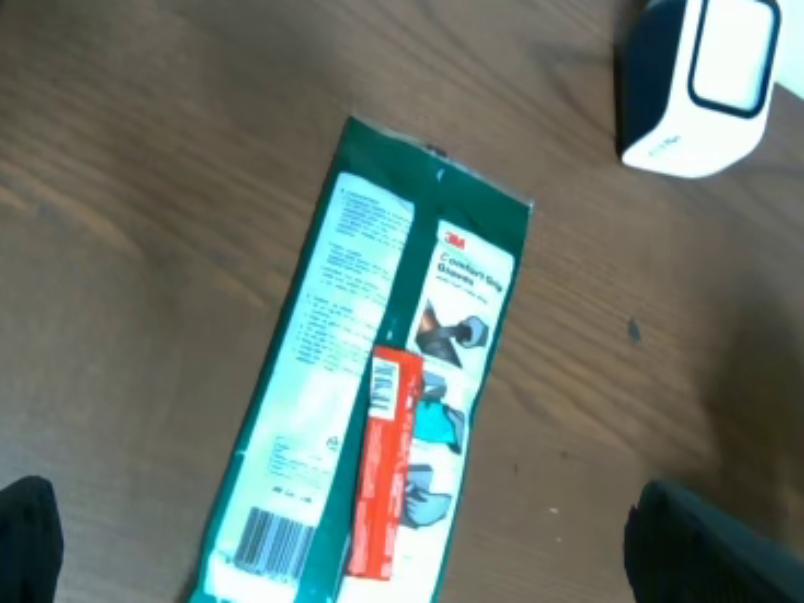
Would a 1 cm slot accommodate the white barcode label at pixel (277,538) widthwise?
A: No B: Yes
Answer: A
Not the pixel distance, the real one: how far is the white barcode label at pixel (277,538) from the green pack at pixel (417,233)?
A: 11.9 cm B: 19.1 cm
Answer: B
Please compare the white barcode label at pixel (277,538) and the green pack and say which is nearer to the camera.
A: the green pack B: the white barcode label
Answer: B
